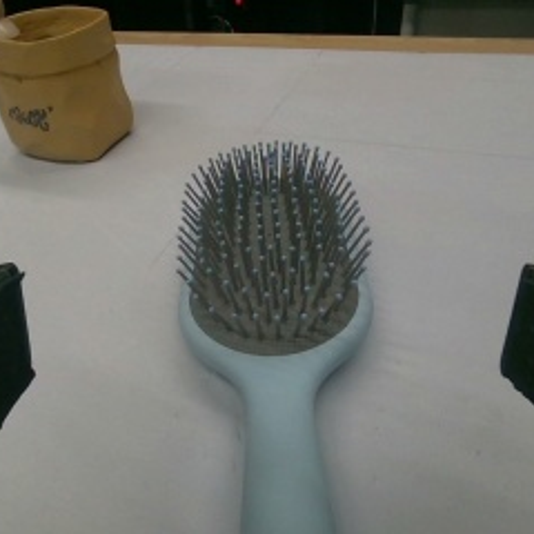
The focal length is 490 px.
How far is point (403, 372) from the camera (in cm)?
16.8
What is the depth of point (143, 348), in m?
0.19
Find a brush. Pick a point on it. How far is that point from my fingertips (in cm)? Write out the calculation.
Where the fingertips would meet: pixel (262, 295), depth: about 11.2 cm
Brush: pixel (274, 303), depth: about 16.2 cm
Forward = object depth - fingertip depth = 16.2 - 11.2 = 5.0 cm
Right of the fingertips: about 0.8 cm
Down from the fingertips: about 0.6 cm
Distance = sqrt(forward^2 + right^2 + down^2) = sqrt(5.0^2 + 0.8^2 + 0.6^2) = 5.1 cm
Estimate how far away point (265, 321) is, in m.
0.16
